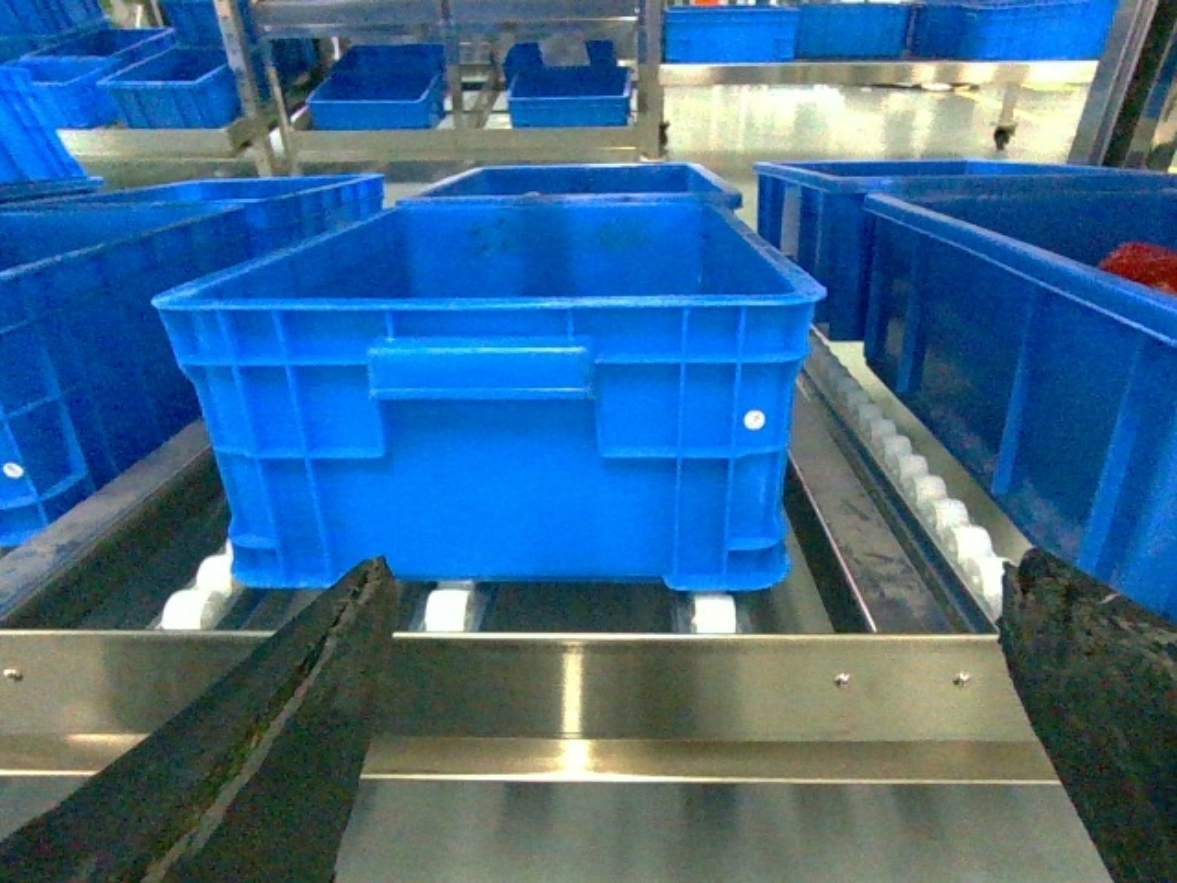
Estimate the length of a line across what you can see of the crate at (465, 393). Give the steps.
Actual size ≈ 28.9 cm
Edges: (199, 392), (791, 395)
Size in pixels = √((791 - 199)² + (395 - 392)²) = 592 px
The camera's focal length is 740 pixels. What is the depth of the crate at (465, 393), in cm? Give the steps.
Distance from the camera = focal length × actual size / size in pixels = 740 × 28.9 / 592 = 36.1 cm
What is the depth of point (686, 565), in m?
0.381
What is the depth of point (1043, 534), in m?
0.437
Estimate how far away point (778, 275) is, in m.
0.386
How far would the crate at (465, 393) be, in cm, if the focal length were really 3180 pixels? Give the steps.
Distance from the camera = focal length × actual size / size in pixels = 3180 × 28.9 / 592 = 155.2 cm
